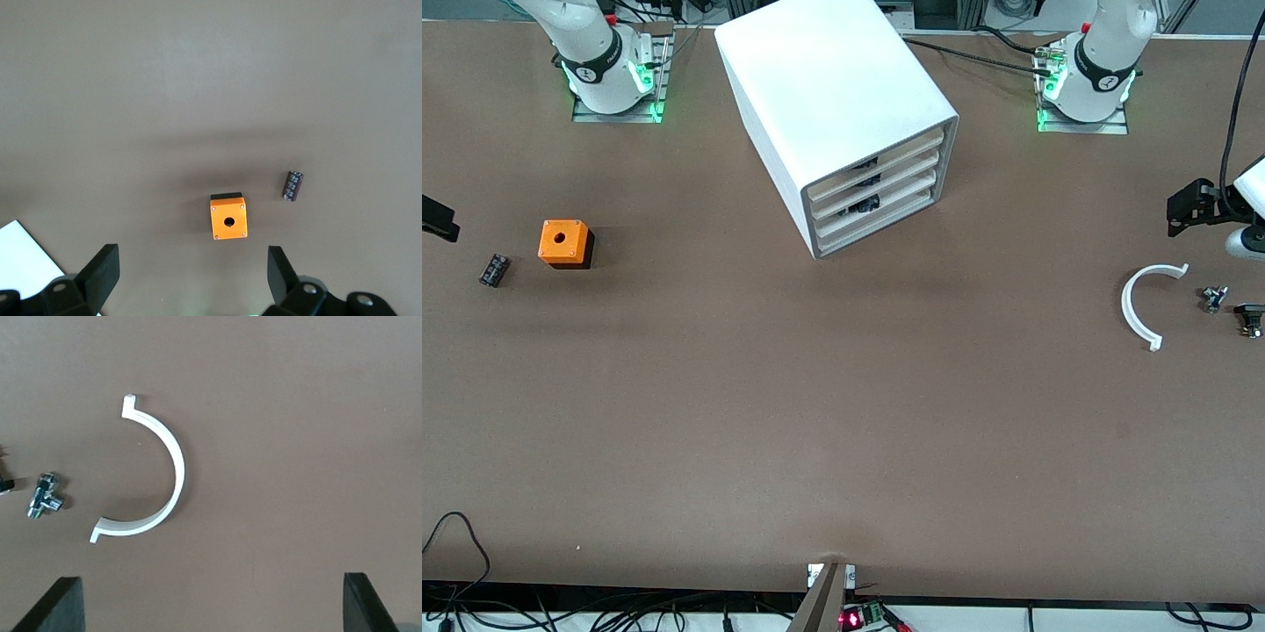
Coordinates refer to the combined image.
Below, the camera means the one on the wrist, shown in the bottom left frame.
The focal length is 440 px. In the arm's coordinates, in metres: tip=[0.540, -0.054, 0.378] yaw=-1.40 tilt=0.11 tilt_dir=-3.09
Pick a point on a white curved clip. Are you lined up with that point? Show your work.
White curved clip: pixel (180, 472)
Where the gripper would land: (239, 409)
Gap right in the image ≈ -0.073 m
Gap up in the image ≈ -0.074 m
Image right, in the arm's axes = (cos(yaw), sin(yaw)) = (cos(-1.40), sin(-1.40)) = (0.170, -0.985)
Image up, in the arm's axes = (-sin(yaw), cos(yaw)) = (0.985, 0.170)
Move = gap right × image right + gap up × image up = -0.073 × (0.170, -0.985) + (-0.074) × (0.985, 0.170) = (-0.085, 0.059) m
Goal = tip + move = (0.540, -0.054) + (-0.085, 0.059) = (0.455, 0.005) m
Distance to move = √((-0.085)² + 0.059²) = 0.103 m
Lined up (within 0.02 m)? 0.103 ≥ 0.02, so no
